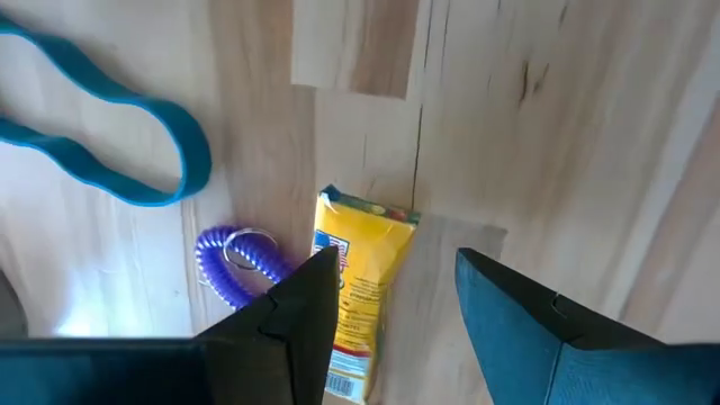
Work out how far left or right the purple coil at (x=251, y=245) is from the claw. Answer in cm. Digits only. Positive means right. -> -5.7
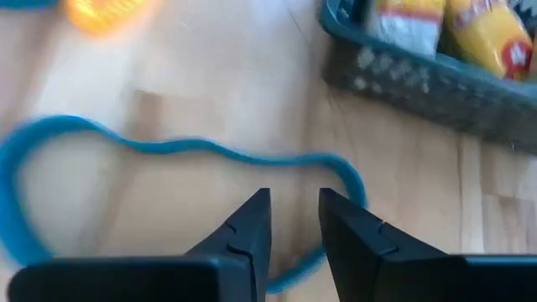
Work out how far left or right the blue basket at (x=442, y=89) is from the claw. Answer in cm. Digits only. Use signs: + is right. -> +5.2
